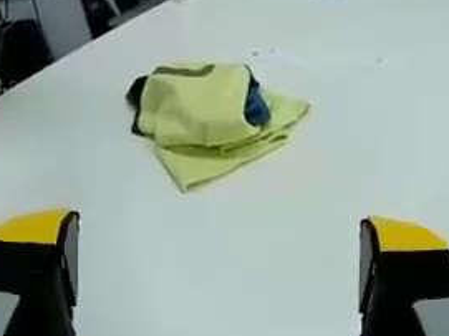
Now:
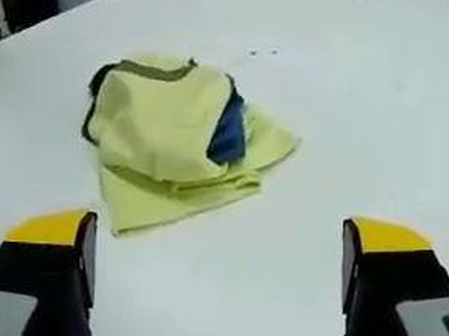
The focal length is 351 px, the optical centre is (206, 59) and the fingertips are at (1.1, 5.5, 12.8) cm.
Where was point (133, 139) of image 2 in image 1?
[184, 120]
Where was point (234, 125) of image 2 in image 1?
[257, 100]
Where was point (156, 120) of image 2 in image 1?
[198, 102]
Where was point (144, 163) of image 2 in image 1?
[197, 134]
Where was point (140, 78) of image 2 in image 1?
[176, 77]
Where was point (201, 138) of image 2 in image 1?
[238, 107]
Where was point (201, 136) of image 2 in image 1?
[237, 106]
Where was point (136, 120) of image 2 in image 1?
[183, 104]
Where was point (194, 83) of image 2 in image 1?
[221, 73]
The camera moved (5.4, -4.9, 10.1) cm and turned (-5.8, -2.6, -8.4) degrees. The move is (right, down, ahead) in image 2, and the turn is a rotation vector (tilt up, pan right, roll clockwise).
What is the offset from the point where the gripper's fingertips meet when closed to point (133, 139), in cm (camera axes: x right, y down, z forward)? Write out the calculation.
Same point in image 1: (184, 120)
Lens distortion: small
Without the rotation = (184, 120) rotated by (5.8, 2.6, 8.4) degrees = (194, 81)
Parallax in x = 194 - 133 = 61 px
Pixels from centre = 194 - 206 = -12 px
Depth = (focal length * move right - pixels from centre * move ahead) / parallax = (351 * 5.4 - (-12) * 10.1) / 61 = (1895.4 - (-121.2)) / 61 = 2016.6 / 61 = 33.1 cm
Right of the camera ≈ -7.1 cm
Down from the camera ≈ 7.9 cm
From the fingertips = (right, down, depth) - fingertips = (-7.1, 7.9, 33.1) - (1.1, 5.5, 12.8) = (-8.2, 2.4, 20.3) cm
Is that point where the fingertips would close? no
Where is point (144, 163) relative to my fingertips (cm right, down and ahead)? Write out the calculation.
Same point in image 1: (197, 134)
Lens distortion: small
Without the rotation = (197, 134) rotated by (5.8, 2.6, 8.4) degrees = (205, 97)
Parallax in y = 97 - 163 = -66 px
Pixels from centre = 97 - 59 = 38 px
Depth = (focal length * move down - pixels from centre * move ahead) / parallax = (351 * (-4.9) - 38 * 10.1) / (-66) = (-1719.9 - 383.8) / (-66) = -2103.7 / (-66) = 31.9 cm
Right of the camera ≈ -5.8 cm
Down from the camera ≈ 9.8 cm
From the fingertips = (right, down, depth) - fingertips = (-5.8, 9.8, 31.9) - (1.1, 5.5, 12.8) = (-6.9, 4.3, 19.1) cm
Is that point where the fingertips would close? no
